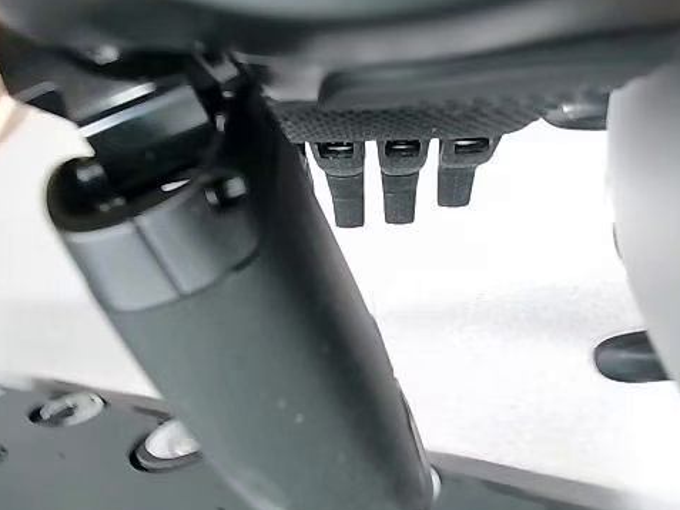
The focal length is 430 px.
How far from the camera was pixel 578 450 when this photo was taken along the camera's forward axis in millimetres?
609

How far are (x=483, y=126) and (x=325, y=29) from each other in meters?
0.06

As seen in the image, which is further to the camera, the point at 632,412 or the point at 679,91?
the point at 632,412

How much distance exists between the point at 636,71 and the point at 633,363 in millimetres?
611

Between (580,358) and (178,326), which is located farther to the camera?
(580,358)

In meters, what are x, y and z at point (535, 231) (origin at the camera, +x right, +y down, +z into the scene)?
(0.259, -0.031, 0.571)

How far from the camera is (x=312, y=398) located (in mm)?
76

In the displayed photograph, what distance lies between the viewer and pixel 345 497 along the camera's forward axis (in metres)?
0.09

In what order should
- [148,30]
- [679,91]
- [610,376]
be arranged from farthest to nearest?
[610,376] → [679,91] → [148,30]

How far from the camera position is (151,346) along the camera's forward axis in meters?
0.07

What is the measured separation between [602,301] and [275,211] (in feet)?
1.98

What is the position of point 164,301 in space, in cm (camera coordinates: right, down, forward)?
(-2.5, 0.7, 6.0)

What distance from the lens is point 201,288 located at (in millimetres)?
61

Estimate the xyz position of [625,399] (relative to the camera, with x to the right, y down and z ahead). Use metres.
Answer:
(0.382, 0.195, 0.565)

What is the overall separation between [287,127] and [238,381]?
0.05m

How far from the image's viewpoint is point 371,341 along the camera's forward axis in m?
0.09

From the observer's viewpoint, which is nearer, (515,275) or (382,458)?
(382,458)

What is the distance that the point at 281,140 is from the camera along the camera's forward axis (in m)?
0.07

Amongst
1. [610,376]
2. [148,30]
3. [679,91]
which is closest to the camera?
[148,30]

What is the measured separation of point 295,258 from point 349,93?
0.088 ft

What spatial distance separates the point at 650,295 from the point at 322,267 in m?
0.10

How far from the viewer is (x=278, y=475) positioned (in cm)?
8.0

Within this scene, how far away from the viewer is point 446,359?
26.45 inches
